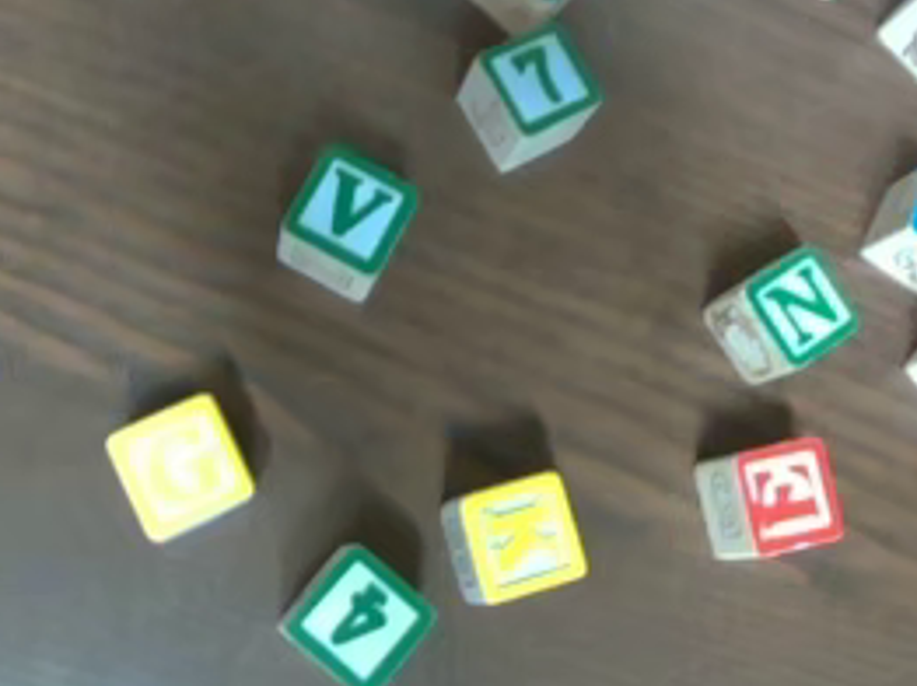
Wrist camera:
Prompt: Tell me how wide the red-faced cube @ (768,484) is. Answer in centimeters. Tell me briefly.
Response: Looks like 3.8 cm.

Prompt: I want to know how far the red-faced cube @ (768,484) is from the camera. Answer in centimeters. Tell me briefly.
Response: Maybe 33.1 cm.

